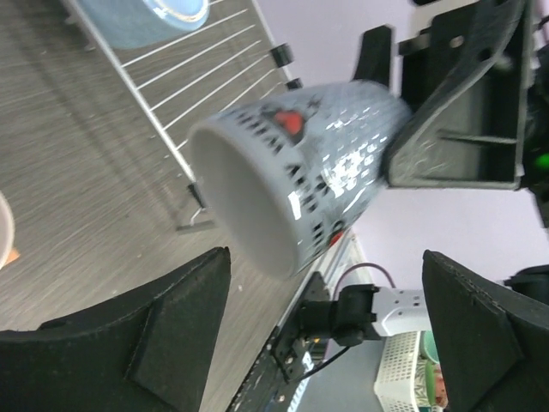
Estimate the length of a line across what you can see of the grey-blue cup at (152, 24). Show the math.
Physical span ≈ 9.3 cm
Endpoints: (93, 24), (202, 24)
Apparent span = 202 - 93 = 109 px
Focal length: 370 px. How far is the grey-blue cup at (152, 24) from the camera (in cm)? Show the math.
Distance from the camera = focal length * physical span / apparent span = 370 * 9.3 / 109 = 31.6 cm
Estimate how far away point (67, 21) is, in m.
0.356
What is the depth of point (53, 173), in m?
0.328
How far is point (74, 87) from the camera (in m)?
0.357
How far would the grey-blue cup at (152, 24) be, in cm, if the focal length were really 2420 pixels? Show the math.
Distance from the camera = focal length * physical span / apparent span = 2420 * 9.3 / 109 = 206.5 cm
